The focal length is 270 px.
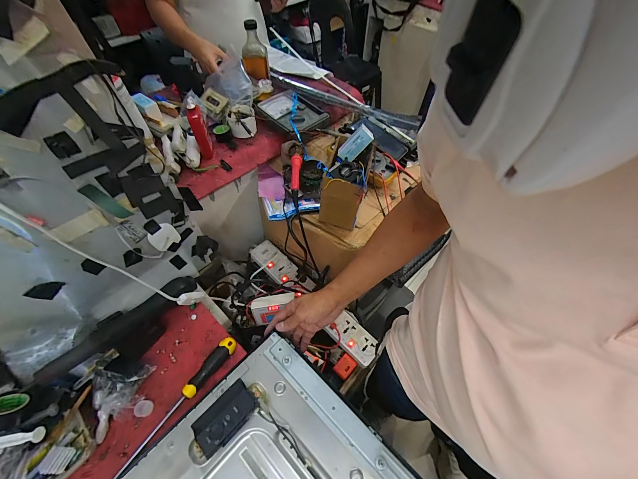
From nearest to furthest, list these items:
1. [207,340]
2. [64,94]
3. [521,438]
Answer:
1. [521,438]
2. [64,94]
3. [207,340]

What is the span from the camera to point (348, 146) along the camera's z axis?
0.53 metres

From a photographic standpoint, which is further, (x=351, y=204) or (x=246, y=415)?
(x=351, y=204)

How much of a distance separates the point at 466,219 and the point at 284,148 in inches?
20.09

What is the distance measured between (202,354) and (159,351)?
0.249ft

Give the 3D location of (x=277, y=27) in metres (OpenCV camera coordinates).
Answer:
(-0.272, -1.375, 1.762)

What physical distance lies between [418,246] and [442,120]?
225 millimetres

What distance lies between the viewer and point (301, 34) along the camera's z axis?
2053mm

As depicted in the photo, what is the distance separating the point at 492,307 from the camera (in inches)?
9.30

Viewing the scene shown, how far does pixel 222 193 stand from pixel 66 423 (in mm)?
485

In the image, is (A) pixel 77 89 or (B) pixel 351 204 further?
(B) pixel 351 204

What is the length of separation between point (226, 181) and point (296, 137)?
19.1 cm

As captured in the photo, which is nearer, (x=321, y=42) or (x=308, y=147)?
(x=308, y=147)

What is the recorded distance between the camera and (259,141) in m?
0.67

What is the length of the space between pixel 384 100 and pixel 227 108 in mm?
1716

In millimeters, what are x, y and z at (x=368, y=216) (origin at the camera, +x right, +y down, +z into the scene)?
(110, -51, 611)

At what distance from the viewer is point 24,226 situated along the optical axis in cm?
29.9

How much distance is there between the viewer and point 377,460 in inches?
15.11

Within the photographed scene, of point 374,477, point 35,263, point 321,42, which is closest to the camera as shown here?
point 35,263

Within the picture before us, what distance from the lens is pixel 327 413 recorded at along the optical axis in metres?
0.42

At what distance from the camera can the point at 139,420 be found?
0.42 meters

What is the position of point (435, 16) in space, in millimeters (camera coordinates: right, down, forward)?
(723, -1386, 1689)

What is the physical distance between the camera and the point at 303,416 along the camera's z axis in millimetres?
424
